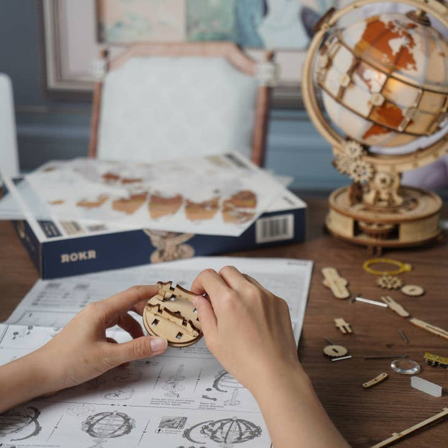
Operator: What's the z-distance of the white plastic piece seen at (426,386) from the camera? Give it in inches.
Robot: In camera coordinates, the white plastic piece seen at (426,386) has a depth of 35.0 inches.
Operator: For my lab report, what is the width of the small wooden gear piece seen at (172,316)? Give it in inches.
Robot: In reality, the small wooden gear piece seen at (172,316) is 2.4 inches wide.
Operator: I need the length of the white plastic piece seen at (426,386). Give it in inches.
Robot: The object referred to as the white plastic piece seen at (426,386) is roughly 1.1 inches long.
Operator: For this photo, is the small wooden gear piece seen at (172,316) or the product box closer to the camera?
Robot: Looking at the small wooden gear piece seen at (172,316) and the product box, what sits nearer the lens is the small wooden gear piece.
